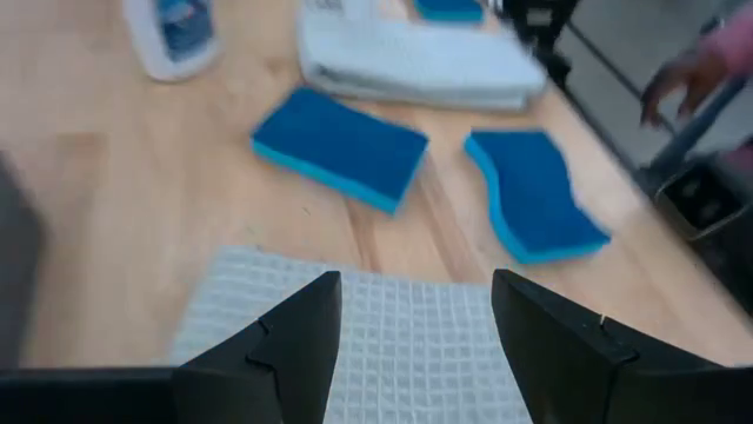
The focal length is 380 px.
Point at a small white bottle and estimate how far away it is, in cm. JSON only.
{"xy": [171, 25], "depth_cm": 24.8}
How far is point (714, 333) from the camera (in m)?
0.233
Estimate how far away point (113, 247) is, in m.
0.198
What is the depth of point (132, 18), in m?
0.239
